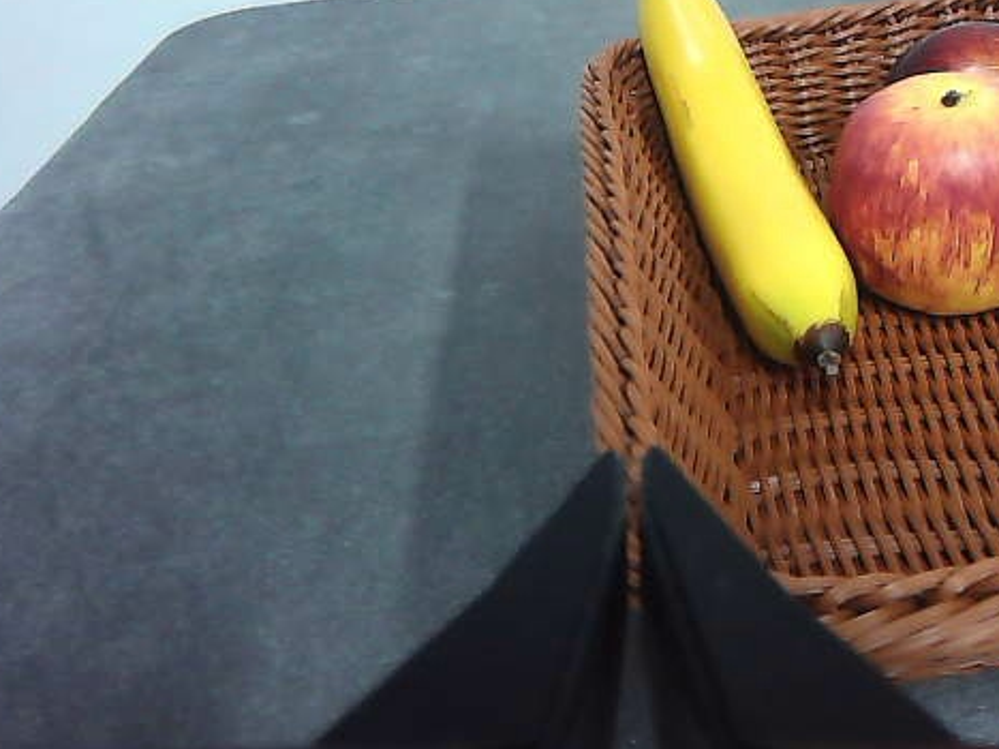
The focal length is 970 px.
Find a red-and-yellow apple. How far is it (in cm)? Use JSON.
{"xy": [944, 195], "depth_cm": 28.0}
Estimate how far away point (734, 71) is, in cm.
35.1
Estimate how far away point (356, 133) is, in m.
0.50
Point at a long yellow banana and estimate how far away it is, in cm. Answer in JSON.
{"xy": [781, 264], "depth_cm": 27.6}
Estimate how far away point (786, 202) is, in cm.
29.9
